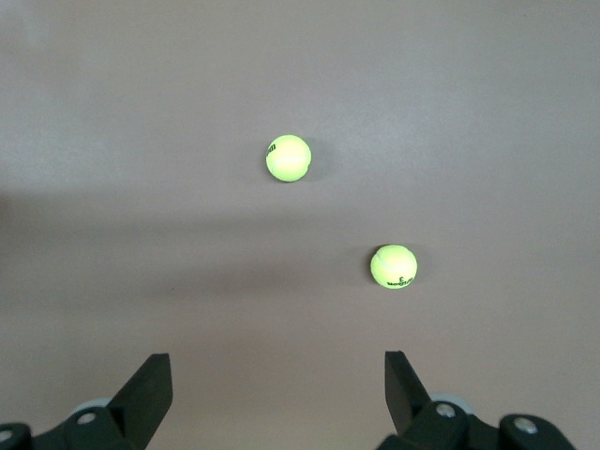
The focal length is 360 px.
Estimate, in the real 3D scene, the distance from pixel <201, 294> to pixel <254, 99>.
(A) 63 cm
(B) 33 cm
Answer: (B)
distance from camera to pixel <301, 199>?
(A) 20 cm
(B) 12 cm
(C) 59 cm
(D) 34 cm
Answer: (C)
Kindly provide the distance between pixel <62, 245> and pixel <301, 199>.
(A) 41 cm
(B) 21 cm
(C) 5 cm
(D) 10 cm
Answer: (A)
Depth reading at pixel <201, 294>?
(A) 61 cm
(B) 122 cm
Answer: (A)
